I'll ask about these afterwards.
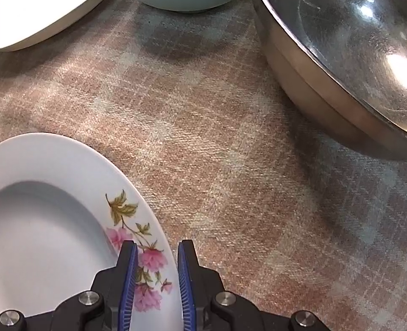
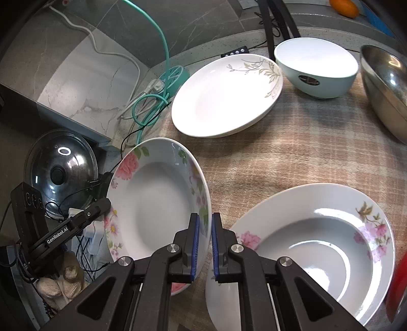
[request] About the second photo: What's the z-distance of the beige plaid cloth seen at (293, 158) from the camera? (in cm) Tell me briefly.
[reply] The z-distance from the camera to the beige plaid cloth seen at (293, 158) is 15.2 cm.
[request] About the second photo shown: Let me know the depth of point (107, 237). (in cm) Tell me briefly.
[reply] Point (107, 237) has a depth from the camera of 16.7 cm.
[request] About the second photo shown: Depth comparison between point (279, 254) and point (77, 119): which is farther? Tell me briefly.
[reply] Seen from the camera, of point (279, 254) and point (77, 119) the further one is point (77, 119).
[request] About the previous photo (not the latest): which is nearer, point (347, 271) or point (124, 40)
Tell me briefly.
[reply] Of point (347, 271) and point (124, 40), the lower depth value goes to point (347, 271).
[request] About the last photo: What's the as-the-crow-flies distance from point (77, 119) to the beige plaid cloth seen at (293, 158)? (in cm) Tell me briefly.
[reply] The distance separating point (77, 119) and the beige plaid cloth seen at (293, 158) is roughly 47.2 cm.
